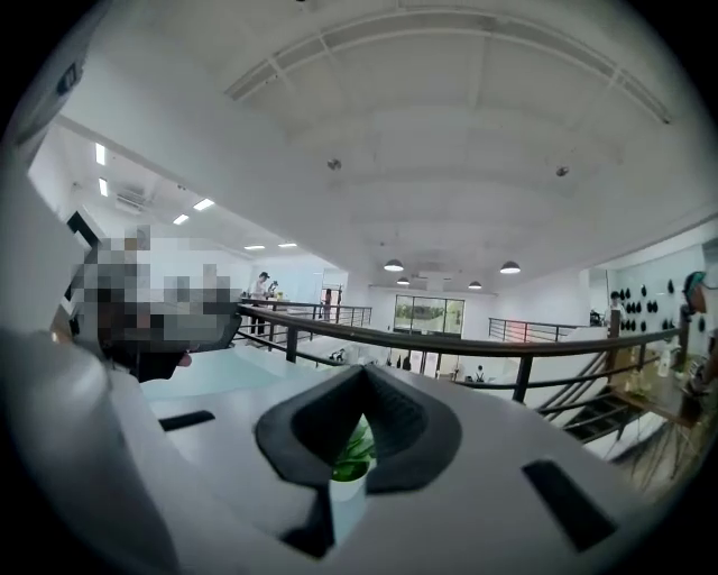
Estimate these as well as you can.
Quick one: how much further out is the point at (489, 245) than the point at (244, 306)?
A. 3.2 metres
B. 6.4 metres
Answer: A
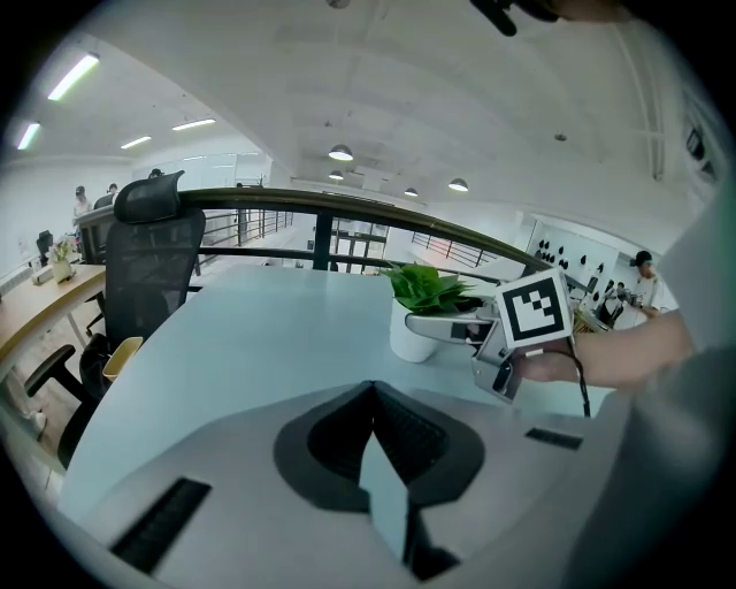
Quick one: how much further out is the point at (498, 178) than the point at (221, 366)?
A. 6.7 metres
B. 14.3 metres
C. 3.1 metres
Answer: C
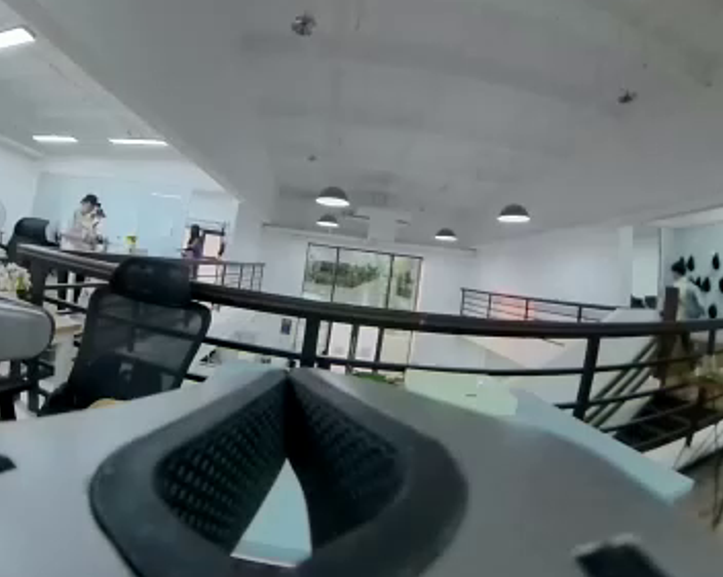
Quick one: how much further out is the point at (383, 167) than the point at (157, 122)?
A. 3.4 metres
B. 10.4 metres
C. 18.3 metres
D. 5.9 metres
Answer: A
